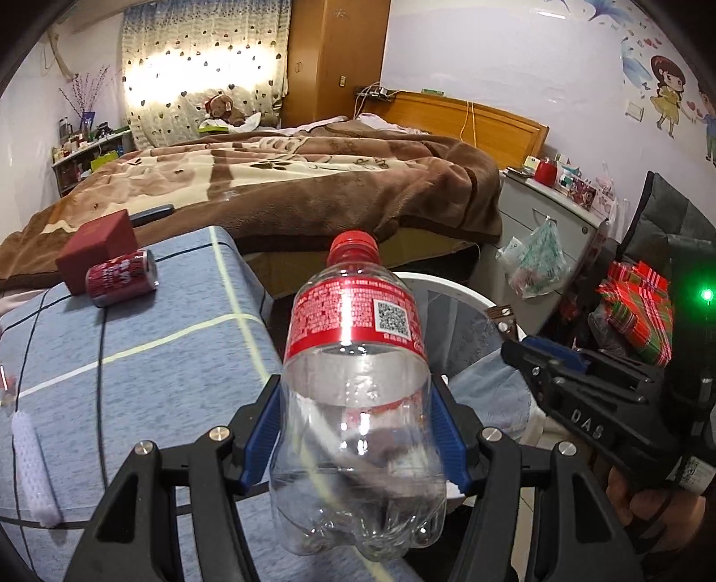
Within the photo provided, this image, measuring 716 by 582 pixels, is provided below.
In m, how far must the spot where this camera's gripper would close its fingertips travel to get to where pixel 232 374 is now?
0.115

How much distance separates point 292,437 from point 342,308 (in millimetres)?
52

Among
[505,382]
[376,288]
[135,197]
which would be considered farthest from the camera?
[135,197]

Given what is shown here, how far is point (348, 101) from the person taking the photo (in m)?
1.617

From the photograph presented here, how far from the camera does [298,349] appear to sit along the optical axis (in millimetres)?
105

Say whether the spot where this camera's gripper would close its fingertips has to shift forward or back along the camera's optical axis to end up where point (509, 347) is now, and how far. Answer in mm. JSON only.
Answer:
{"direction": "forward", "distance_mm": 33}

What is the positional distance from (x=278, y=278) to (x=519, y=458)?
606 mm

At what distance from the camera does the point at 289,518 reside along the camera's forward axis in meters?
0.073

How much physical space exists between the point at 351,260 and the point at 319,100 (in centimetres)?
201.7

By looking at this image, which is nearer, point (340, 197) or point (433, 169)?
point (340, 197)

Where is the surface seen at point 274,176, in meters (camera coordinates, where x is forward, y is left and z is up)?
(0.703, 0.232, 0.383)

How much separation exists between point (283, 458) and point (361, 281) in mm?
76

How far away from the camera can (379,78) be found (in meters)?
1.573

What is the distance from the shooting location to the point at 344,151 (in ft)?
3.056

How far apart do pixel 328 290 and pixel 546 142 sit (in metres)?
1.421

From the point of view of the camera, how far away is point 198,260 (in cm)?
29.9

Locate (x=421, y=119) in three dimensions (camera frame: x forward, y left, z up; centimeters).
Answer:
(134.8, -40.0, 115.1)

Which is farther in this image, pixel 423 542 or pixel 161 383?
pixel 161 383

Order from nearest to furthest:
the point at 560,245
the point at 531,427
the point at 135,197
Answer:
1. the point at 531,427
2. the point at 135,197
3. the point at 560,245

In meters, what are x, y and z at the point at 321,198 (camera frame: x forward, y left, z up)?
(0.601, 0.077, 0.257)

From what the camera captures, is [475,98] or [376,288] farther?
[475,98]

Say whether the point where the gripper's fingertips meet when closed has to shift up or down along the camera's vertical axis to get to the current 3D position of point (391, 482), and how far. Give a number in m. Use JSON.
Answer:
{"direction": "down", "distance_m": 0.020}

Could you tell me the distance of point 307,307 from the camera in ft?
0.380

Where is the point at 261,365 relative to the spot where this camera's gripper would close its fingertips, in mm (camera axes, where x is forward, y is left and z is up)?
(75, 74, -10)

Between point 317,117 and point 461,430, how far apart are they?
2100 millimetres

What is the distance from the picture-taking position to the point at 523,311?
90.1cm

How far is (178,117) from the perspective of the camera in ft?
5.090
